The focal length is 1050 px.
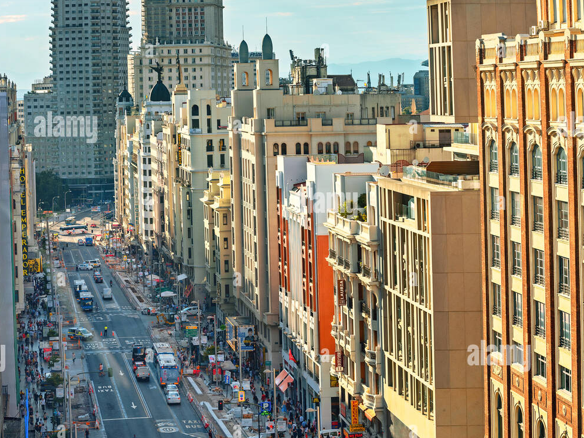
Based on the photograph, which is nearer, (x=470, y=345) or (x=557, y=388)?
(x=557, y=388)

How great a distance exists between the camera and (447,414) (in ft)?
141

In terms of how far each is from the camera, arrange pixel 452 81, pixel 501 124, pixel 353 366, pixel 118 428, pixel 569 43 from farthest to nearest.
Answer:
pixel 118 428 → pixel 353 366 → pixel 452 81 → pixel 501 124 → pixel 569 43

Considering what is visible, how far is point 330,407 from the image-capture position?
6782 cm

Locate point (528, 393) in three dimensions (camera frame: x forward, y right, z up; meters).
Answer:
(36.00, 8.15, -6.03)

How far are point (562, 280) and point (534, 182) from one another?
3.78 meters

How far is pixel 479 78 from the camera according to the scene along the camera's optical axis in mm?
40630

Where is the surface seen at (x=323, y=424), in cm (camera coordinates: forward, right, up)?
(6652, 199, -1302)

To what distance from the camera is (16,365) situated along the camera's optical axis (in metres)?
62.5

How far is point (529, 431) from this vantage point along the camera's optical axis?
36017 millimetres

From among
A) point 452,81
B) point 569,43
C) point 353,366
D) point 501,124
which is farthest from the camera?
point 353,366

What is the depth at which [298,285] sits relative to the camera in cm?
7748

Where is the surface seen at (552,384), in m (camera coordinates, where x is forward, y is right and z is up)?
(33.81, 8.44, -5.38)

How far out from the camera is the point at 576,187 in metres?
31.8

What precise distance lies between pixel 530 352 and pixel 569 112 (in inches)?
354

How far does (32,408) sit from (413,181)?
132 feet

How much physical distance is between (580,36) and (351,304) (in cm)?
2920

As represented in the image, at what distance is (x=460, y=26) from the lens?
46817 millimetres

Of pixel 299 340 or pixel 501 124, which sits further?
pixel 299 340

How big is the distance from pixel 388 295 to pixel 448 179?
9.44 m

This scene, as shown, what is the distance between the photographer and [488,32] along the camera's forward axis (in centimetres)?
4696

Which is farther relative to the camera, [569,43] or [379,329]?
[379,329]

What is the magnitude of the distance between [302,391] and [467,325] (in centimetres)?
3511
